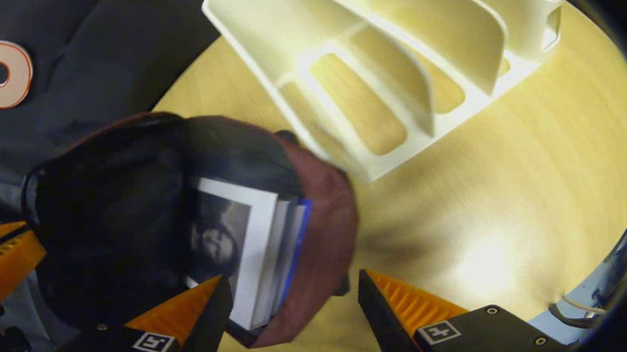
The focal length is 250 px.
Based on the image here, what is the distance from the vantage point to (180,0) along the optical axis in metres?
0.298

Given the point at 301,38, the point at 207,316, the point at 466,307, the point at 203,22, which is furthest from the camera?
the point at 203,22

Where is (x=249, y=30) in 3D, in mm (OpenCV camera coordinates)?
(-61, -174, 212)

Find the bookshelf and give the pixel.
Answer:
(389, 40)

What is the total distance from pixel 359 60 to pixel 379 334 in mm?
299

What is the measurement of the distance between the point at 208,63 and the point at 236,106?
18.0cm

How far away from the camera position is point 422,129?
0.243 metres

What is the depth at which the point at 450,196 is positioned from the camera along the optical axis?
0.794ft

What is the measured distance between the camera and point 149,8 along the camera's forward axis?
26.8 cm

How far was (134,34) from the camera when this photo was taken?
0.972ft

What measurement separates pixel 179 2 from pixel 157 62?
15.6cm

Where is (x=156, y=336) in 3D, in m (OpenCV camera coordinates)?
(-0.052, 0.064, 0.055)

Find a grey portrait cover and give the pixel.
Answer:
(224, 240)

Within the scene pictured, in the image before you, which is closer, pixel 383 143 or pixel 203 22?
pixel 383 143

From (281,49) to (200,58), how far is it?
0.303 meters

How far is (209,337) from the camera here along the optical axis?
80mm

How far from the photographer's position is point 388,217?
266 mm

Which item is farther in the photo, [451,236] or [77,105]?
[77,105]

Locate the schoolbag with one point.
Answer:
(324, 256)

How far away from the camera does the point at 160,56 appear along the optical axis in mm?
380
